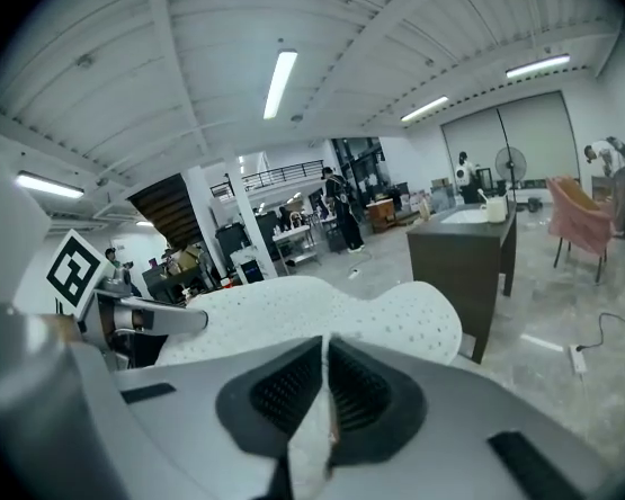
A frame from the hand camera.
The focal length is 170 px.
Operator: is the spot at (x=186, y=201) behind the spot at (x=354, y=112) depth-wise
Robot: yep
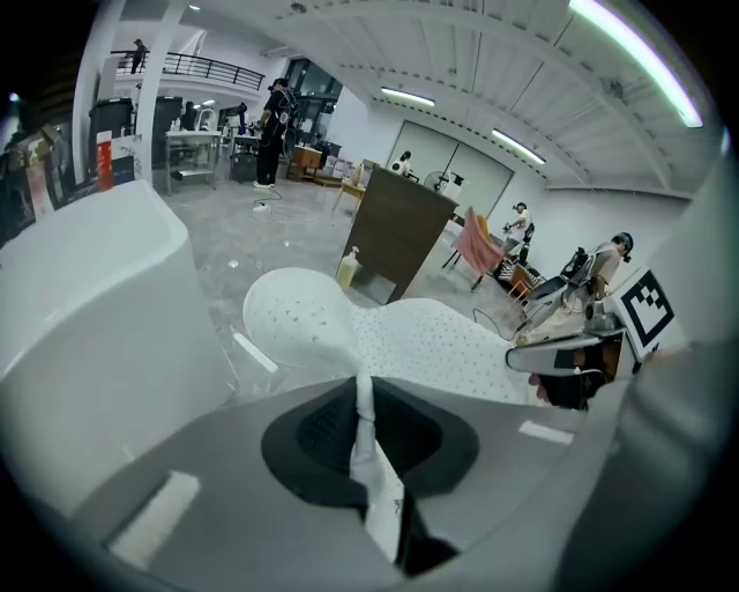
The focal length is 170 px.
Operator: is the spot at (x=447, y=303) behind the spot at (x=323, y=272) depth-wise
Robot: yep
